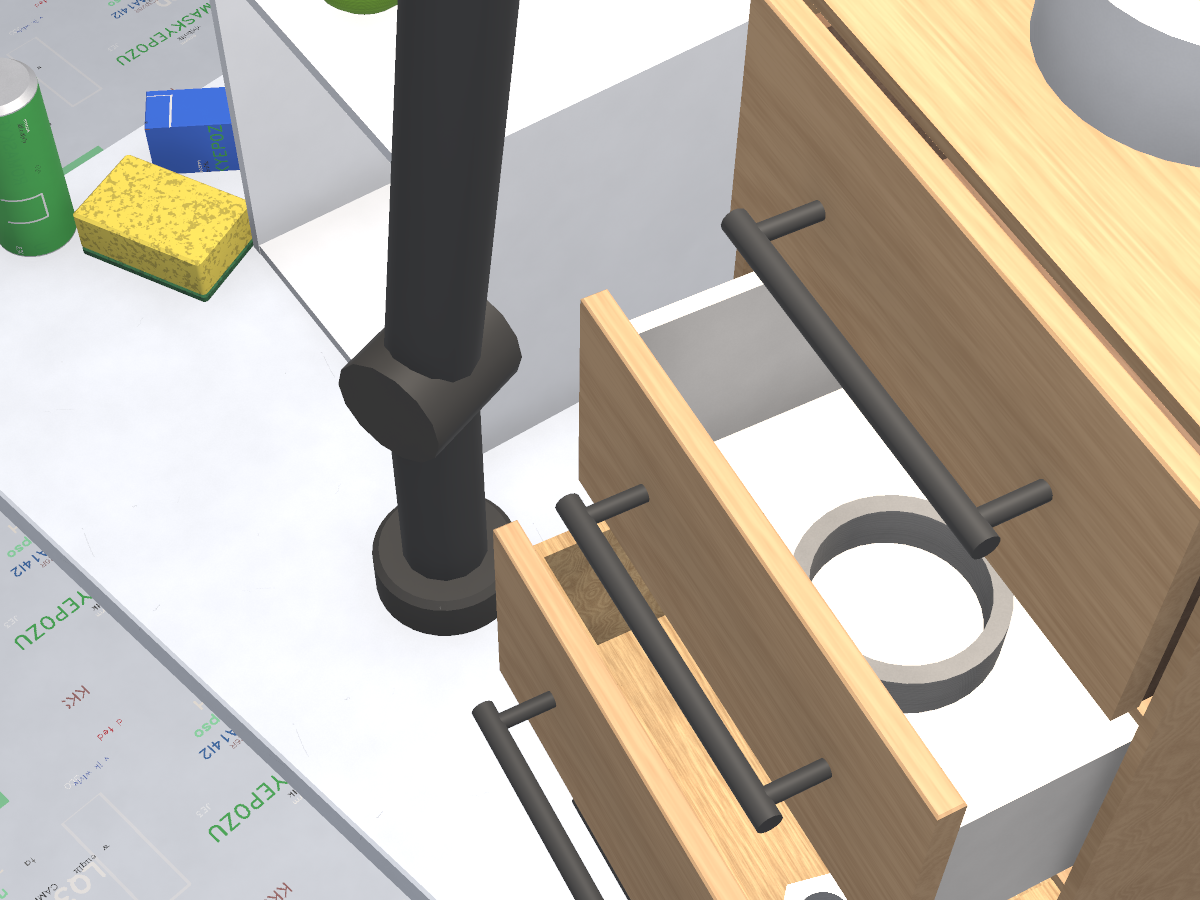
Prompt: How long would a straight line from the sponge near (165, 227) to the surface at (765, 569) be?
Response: 0.70 m

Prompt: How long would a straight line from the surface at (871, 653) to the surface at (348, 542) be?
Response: 0.45 m

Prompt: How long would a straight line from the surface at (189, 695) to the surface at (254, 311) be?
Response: 0.69 m

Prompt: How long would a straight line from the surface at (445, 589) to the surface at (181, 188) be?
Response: 0.36 m

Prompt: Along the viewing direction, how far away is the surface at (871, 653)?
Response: 0.84 m

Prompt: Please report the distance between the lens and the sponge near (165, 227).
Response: 1.30 m

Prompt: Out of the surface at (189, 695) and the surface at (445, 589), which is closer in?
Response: The surface at (445, 589)

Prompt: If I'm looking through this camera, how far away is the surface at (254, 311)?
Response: 1.30 m

